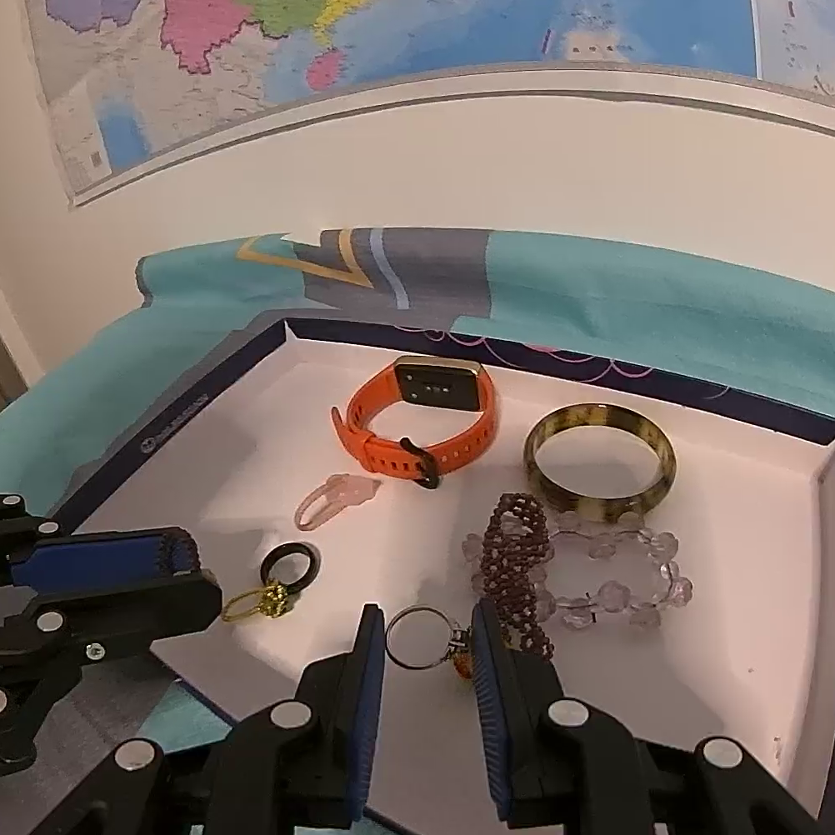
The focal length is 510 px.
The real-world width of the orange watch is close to 6.8 cm.
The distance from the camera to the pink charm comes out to 20.5 cm.
